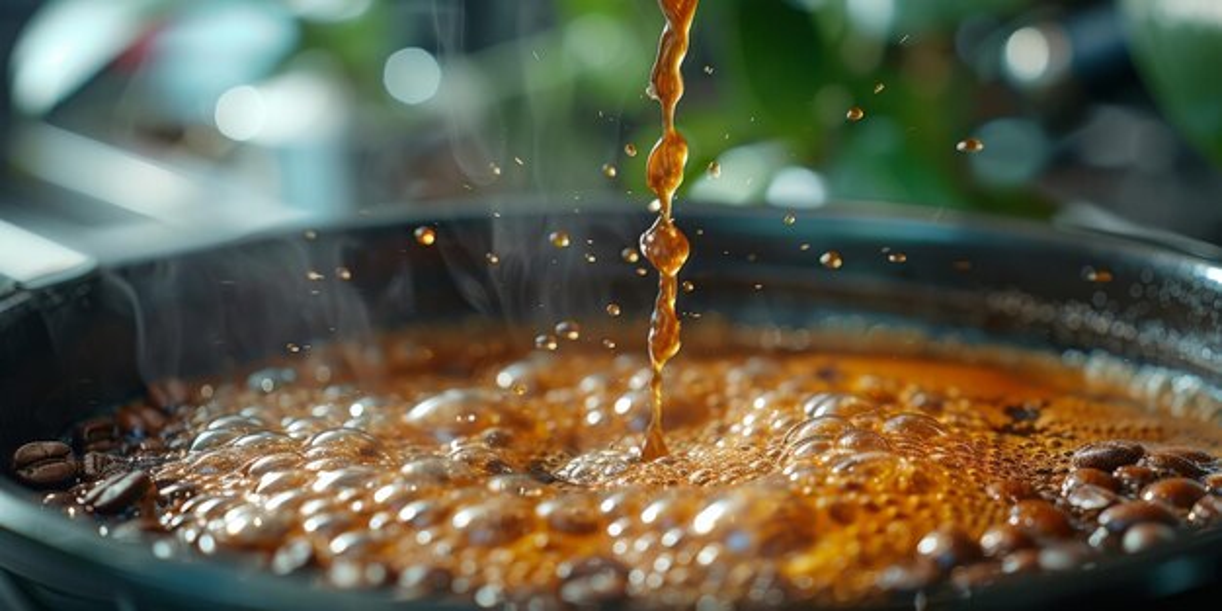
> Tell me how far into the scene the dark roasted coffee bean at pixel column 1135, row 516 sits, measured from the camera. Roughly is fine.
Roughly 30 centimetres
